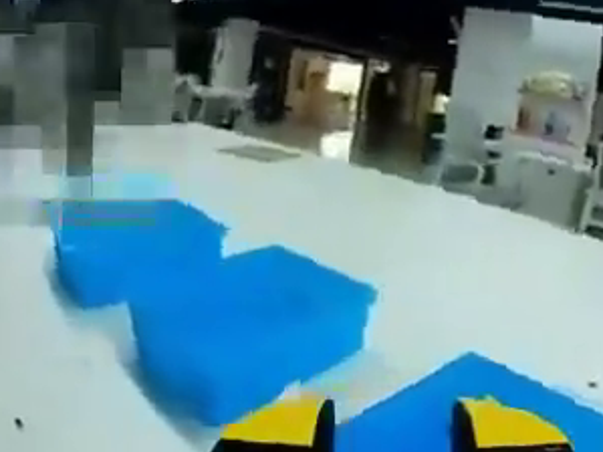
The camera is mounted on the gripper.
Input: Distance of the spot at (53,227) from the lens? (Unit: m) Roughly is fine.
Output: The camera is 0.38 metres from the spot at (53,227).
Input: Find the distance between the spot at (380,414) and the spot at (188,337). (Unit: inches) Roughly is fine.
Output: They're about 5 inches apart.
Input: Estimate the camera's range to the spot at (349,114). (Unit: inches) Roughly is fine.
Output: Roughly 172 inches from the viewpoint.
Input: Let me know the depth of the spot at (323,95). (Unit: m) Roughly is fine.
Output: It's 4.39 metres away.
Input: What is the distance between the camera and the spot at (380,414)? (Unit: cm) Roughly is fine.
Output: Looks like 20 centimetres.
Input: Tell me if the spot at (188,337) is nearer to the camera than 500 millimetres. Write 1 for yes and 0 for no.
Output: 1
